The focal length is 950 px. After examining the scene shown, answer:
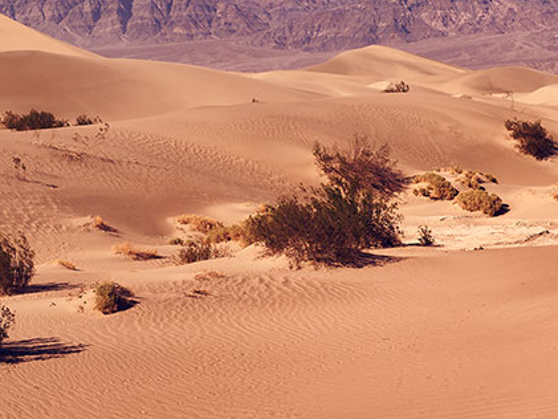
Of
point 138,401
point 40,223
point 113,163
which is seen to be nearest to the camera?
point 138,401

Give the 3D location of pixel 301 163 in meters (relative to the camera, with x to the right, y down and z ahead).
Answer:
(0.82, -1.45, 30.57)

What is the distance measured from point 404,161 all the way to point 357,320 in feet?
62.7

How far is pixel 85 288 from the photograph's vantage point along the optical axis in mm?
15218

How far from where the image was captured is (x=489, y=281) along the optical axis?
48.9ft

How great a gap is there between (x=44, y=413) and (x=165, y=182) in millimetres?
16520

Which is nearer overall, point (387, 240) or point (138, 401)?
point (138, 401)

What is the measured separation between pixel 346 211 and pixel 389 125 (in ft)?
58.6

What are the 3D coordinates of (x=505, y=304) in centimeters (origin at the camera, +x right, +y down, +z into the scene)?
(328, 139, 1351)

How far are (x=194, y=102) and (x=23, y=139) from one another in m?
23.2

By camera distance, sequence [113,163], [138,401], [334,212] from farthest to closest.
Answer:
[113,163] → [334,212] → [138,401]

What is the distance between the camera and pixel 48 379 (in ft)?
36.8

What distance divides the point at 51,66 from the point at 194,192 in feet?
99.4

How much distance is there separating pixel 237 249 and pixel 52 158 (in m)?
9.36

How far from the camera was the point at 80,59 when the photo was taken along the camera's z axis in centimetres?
5709

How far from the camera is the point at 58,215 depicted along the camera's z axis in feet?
74.1

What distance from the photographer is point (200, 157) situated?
29.8 metres

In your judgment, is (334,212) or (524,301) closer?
(524,301)

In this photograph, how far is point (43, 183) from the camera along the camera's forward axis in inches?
965

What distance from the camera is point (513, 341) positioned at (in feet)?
38.5

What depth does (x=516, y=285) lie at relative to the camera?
1447cm

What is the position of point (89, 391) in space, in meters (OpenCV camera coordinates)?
(-1.89, 1.90, 10.82)

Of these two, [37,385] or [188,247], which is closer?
[37,385]
